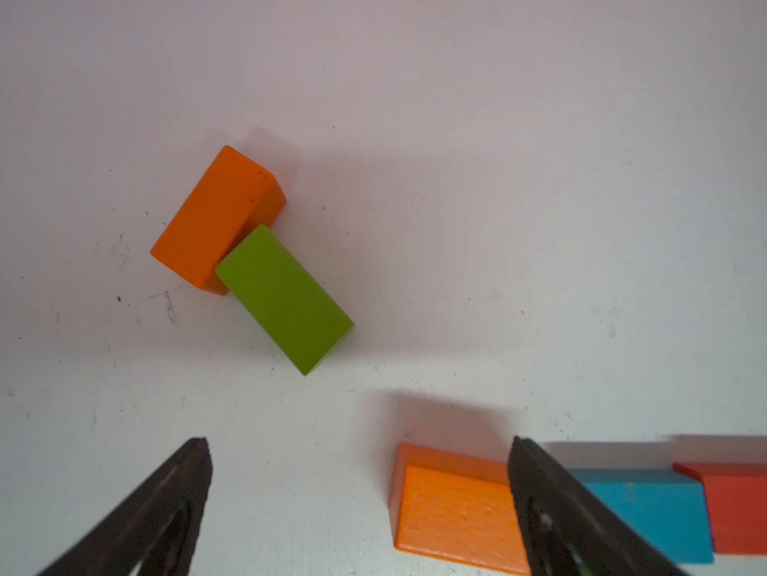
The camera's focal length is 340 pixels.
Can you estimate how wide the green brick actually is, in cm? 3 cm
Camera distance of the green brick, in cm? 15 cm
Roughly how long would you say the green brick is, in cm? 6 cm
